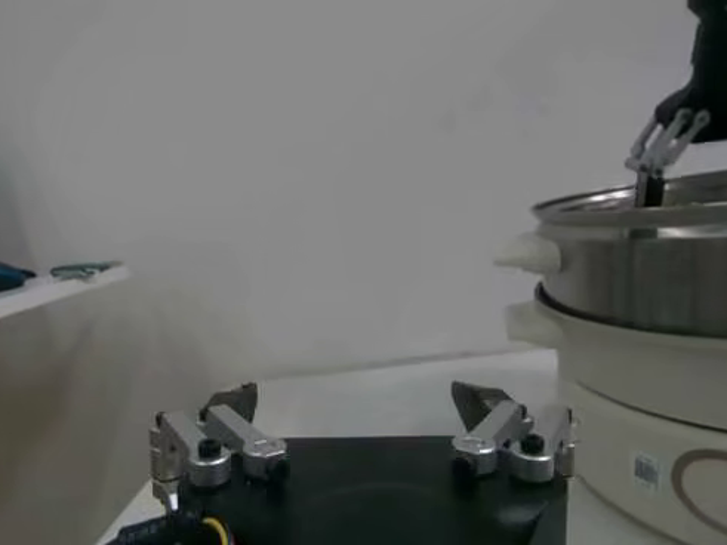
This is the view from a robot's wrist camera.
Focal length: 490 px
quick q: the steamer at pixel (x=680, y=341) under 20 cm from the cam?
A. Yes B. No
B. No

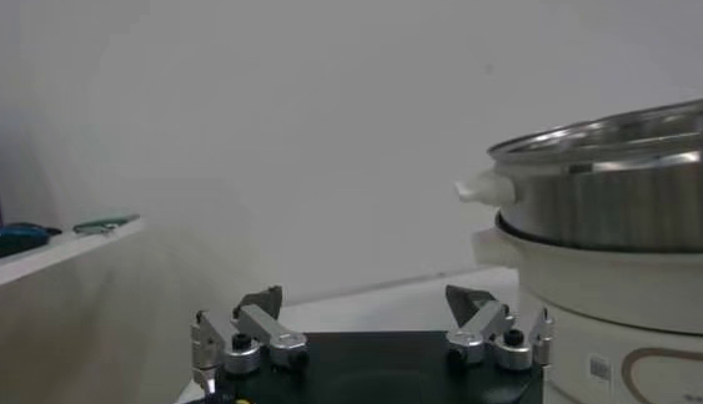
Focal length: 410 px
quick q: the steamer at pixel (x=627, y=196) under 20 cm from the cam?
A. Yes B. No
B. No

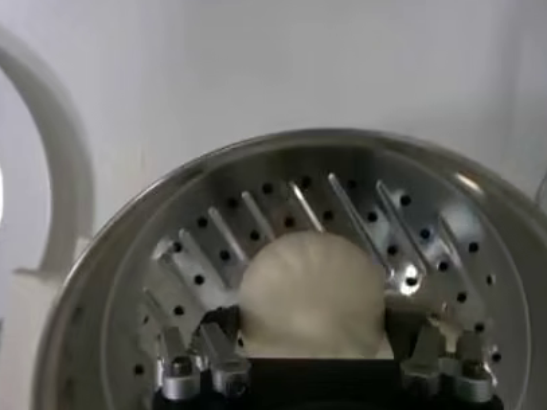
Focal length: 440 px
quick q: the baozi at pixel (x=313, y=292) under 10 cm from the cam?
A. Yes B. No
B. No

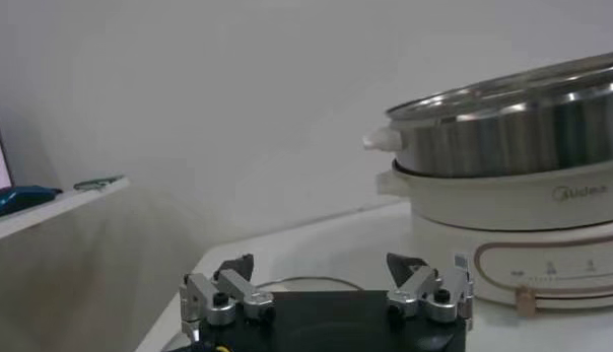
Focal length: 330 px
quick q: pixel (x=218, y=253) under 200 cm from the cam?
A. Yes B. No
A. Yes

